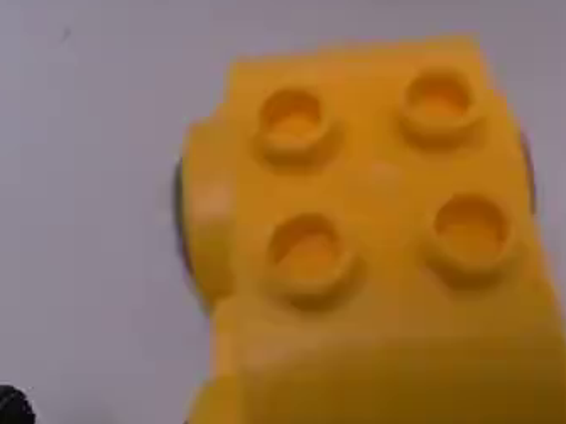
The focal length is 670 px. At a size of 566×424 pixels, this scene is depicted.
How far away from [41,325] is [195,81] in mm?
64

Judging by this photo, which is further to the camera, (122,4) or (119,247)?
(122,4)

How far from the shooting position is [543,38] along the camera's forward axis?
0.15m

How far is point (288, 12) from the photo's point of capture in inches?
6.61

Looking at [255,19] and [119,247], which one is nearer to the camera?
[119,247]

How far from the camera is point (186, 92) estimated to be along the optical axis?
6.27 inches

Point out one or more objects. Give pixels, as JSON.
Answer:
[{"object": "taxi", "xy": [380, 274]}]

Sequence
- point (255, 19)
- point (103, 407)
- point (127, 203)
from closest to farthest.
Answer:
point (103, 407) < point (127, 203) < point (255, 19)

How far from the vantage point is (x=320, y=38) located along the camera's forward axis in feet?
0.53

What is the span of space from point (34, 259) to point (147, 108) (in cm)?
4.2

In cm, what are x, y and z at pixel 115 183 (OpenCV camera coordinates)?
(-3.6, -0.6, 14.9)

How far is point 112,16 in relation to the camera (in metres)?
0.17

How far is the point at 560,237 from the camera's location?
13.0cm

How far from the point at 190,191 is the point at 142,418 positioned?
0.142ft

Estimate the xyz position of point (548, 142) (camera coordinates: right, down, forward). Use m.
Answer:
(0.058, -0.015, 0.141)

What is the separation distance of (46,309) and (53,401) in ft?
0.06

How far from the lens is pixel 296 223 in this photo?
89mm

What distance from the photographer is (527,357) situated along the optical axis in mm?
77
